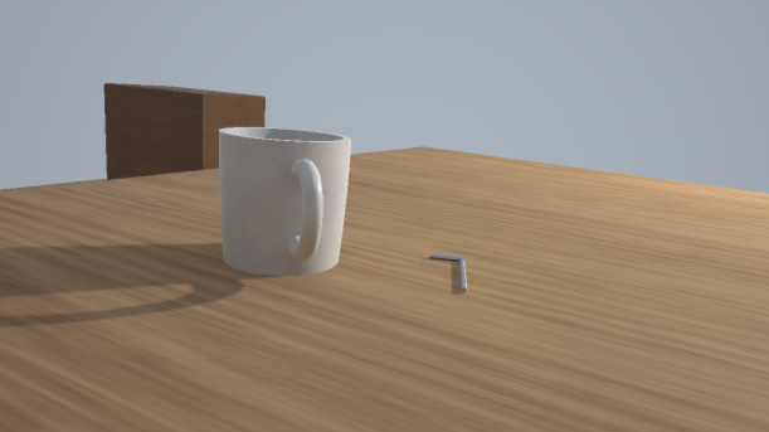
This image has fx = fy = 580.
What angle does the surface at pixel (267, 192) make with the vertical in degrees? 2
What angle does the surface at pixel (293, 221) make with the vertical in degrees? 3
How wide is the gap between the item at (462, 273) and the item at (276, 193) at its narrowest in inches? 2.4
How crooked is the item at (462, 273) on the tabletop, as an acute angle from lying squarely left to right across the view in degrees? 84
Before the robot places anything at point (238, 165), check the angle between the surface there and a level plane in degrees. 89
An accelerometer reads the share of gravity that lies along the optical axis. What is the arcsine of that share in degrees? 13
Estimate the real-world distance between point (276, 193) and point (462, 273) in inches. 4.7
